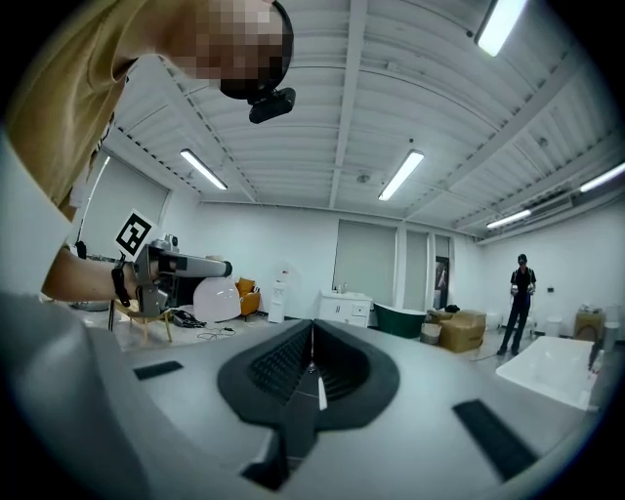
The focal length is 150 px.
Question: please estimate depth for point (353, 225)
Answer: Around 3338 mm

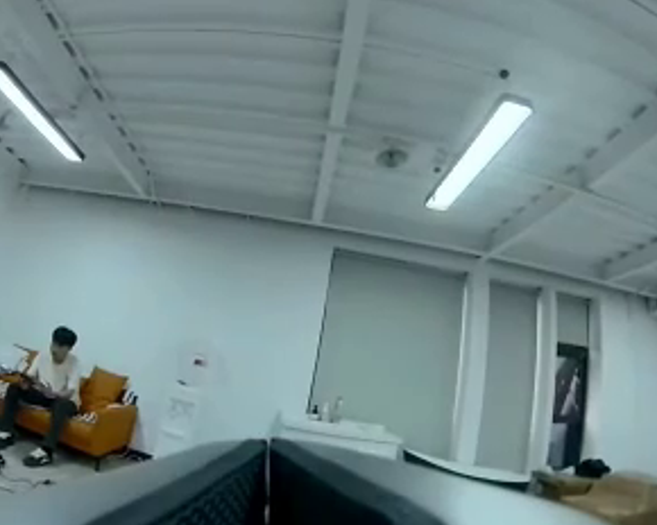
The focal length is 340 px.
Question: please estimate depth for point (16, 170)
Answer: Around 3078 mm

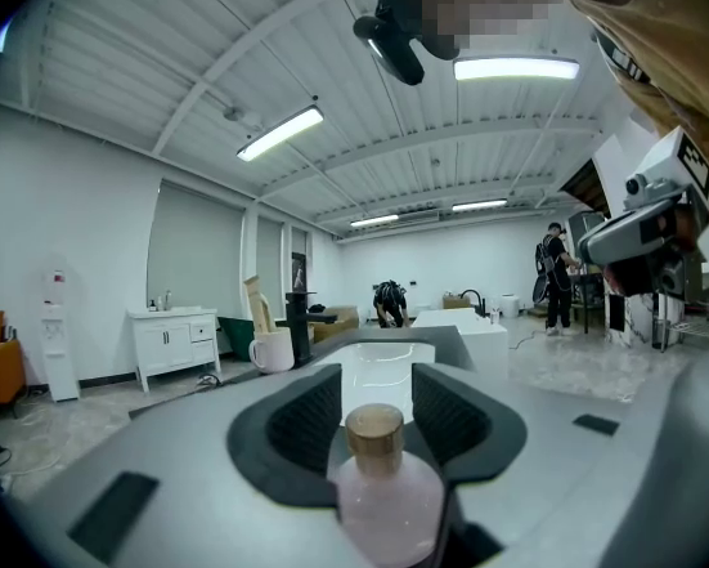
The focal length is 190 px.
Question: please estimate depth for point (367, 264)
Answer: Around 4684 mm

